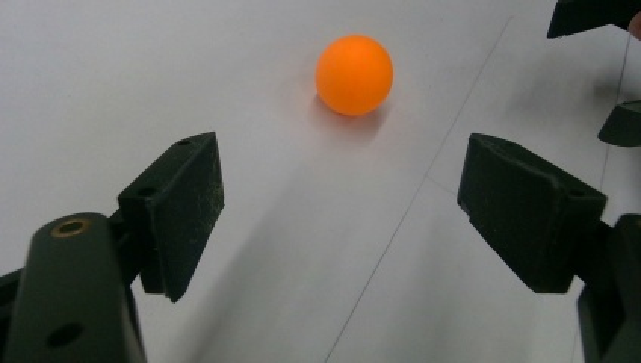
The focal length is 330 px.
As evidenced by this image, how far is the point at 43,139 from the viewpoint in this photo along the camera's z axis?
0.475 feet

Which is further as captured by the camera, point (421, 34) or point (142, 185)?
point (421, 34)

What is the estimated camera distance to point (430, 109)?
199 mm

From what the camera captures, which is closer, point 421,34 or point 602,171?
point 602,171

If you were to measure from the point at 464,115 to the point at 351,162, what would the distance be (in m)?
0.086

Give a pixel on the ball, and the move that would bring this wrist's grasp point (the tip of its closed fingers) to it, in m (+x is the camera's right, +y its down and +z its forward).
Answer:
(356,73), offset (0.012, -0.046, 0.046)

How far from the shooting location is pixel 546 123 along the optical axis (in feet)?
0.698

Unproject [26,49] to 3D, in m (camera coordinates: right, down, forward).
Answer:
(-0.149, -0.067, 0.165)

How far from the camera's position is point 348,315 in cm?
13.5

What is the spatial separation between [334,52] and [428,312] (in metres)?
0.126

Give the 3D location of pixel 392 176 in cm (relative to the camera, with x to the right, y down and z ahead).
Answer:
(3.8, -0.3, 17.1)

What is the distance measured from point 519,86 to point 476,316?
16.5 centimetres

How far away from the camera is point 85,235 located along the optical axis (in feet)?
0.222

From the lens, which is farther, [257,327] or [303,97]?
[303,97]

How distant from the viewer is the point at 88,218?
0.238 feet

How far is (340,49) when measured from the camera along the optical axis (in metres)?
0.156

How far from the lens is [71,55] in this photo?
16.9cm

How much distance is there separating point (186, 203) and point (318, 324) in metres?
0.077
